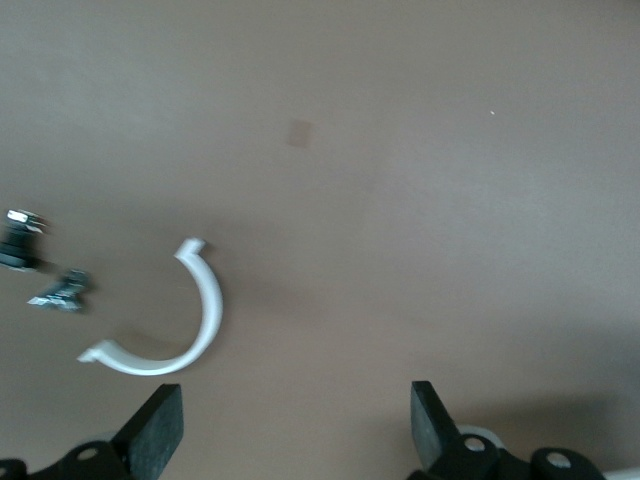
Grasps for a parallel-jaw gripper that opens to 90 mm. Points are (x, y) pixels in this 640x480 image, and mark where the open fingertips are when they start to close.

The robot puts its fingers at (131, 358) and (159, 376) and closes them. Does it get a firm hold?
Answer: No

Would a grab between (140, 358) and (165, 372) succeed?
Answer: No

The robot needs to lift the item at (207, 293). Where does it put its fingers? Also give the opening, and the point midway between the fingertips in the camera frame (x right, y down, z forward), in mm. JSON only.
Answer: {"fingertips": [[187, 338], [208, 356]], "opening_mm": 33, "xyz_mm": [-150, 123, 463]}

